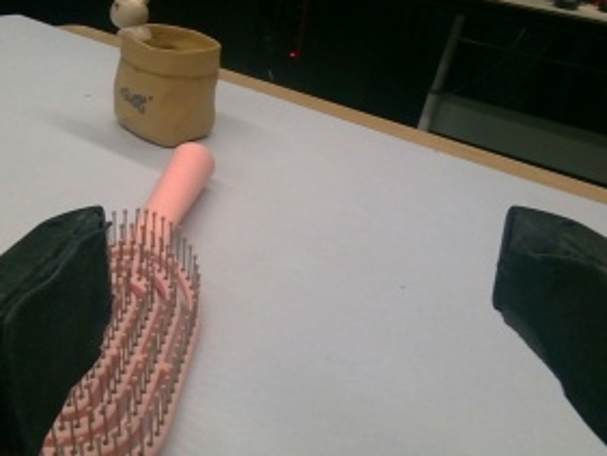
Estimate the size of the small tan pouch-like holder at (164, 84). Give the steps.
True size ≈ 7.8 cm
Opposite edges: (114, 80), (213, 89)
Size in the image = √((213 − 114)² + (89 − 80)²) = 99 px
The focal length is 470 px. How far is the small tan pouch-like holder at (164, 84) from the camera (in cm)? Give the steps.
Distance = focal length × true size / size in the image = 470 × 7.8 / 99 = 37.0 cm
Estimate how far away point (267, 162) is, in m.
0.369
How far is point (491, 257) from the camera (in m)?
0.295
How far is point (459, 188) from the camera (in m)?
0.375
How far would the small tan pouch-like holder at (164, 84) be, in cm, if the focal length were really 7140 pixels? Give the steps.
Distance = focal length × true size / size in the image = 7140 × 7.8 / 99 = 562.5 cm
